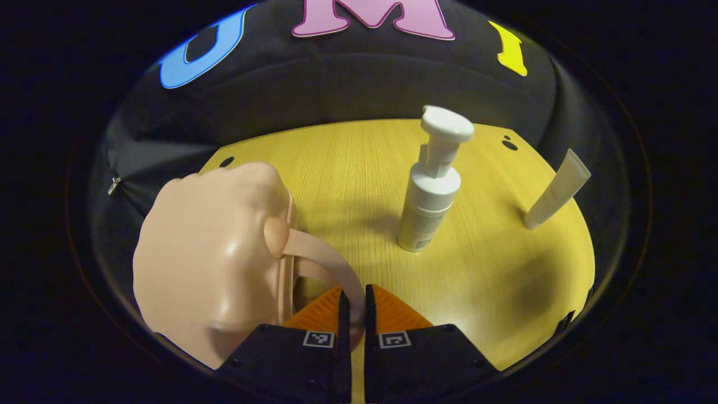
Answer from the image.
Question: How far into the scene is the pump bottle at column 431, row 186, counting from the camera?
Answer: The pump bottle at column 431, row 186 sits about 13.3 centimetres away.

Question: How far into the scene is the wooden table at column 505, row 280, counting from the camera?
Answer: The wooden table at column 505, row 280 sits about 17.8 centimetres away.

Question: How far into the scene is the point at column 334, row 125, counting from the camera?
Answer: The point at column 334, row 125 sits about 46.0 centimetres away.

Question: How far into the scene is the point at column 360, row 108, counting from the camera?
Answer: The point at column 360, row 108 sits about 42.3 centimetres away.

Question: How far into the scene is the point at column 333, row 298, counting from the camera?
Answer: The point at column 333, row 298 sits about 11.5 centimetres away.

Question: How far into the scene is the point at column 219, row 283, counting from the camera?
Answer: The point at column 219, row 283 sits about 8.5 centimetres away.

